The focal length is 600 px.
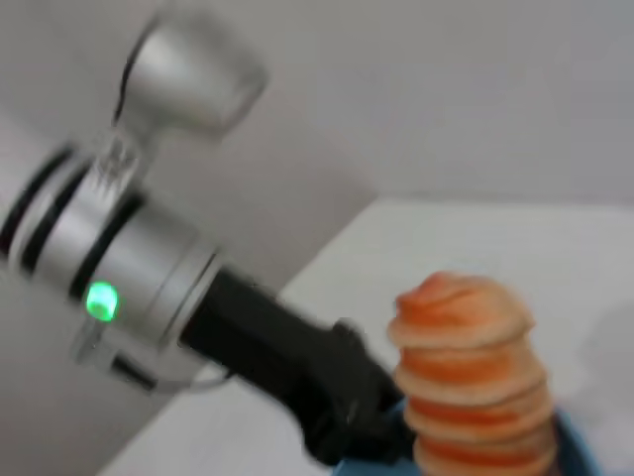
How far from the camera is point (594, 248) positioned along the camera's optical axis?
0.502 metres

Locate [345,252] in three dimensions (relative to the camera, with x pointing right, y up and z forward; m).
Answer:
(0.028, -0.017, 0.767)

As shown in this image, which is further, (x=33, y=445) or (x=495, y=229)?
(x=33, y=445)

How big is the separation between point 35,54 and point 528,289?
0.880 meters

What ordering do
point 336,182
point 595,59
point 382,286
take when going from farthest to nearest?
point 336,182
point 382,286
point 595,59

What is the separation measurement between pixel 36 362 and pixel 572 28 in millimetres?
916

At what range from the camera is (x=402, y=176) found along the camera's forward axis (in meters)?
0.783

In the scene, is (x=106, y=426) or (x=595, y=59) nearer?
(x=595, y=59)

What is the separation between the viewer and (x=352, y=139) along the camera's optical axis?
0.794 m

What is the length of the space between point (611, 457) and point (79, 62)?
0.996 m

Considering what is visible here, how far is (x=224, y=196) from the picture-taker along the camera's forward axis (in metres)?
1.045

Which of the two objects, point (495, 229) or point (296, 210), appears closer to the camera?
point (495, 229)

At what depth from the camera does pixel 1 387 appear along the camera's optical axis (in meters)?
0.990

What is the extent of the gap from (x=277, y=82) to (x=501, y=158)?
0.336 metres

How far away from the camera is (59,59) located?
101.8 centimetres

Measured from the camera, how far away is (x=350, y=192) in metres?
0.899

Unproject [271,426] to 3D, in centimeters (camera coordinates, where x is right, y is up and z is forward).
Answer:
(-4.9, -17.6, 56.6)

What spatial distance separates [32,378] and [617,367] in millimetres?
914

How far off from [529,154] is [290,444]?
351mm

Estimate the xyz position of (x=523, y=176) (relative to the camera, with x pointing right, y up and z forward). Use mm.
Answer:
(203, 64, 613)

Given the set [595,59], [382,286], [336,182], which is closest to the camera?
[595,59]

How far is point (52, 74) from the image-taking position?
100.9cm

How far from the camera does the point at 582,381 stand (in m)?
0.408
